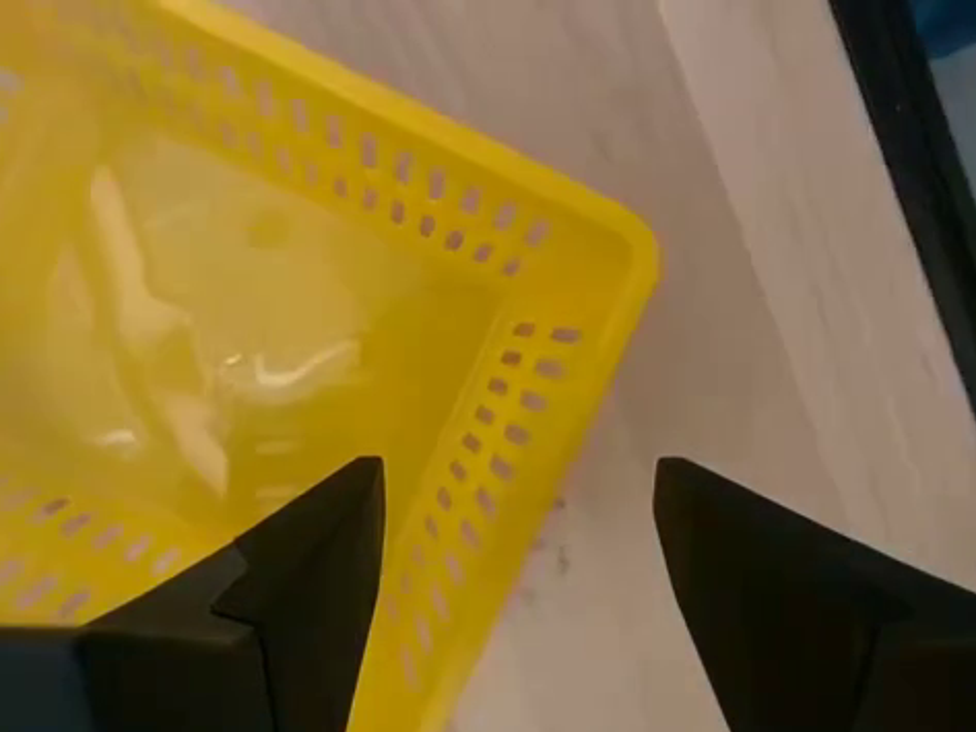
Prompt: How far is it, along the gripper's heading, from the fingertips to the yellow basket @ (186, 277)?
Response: Roughly 6.0 cm ahead of the tips.

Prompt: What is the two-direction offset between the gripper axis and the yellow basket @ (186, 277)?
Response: Move the gripper 7.5 cm to the left and 2.4 cm up.

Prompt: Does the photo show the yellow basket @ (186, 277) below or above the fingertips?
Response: The yellow basket @ (186, 277) appears above the fingertips in the photo.

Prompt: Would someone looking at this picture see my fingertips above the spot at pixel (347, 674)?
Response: Yes.

